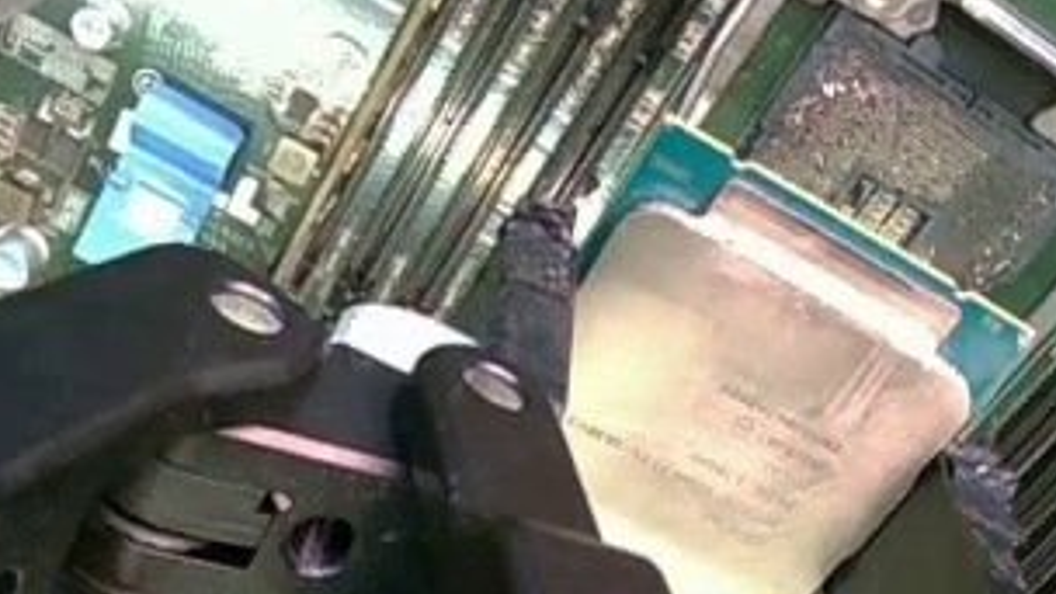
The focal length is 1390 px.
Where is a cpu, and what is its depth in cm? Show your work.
Pixel: (734, 345)
Edge pixels: (577, 290), (903, 496)
Span in the image = √((903 − 577)² + (496 − 290)²) = 386 px
Real span ≈ 4.2 cm
Distance = focal length × real span ÷ span in the image = 1390 × 4.2 ÷ 386 = 15.1 cm
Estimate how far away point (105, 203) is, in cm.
22.6
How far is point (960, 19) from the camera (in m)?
0.21
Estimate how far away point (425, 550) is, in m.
0.10
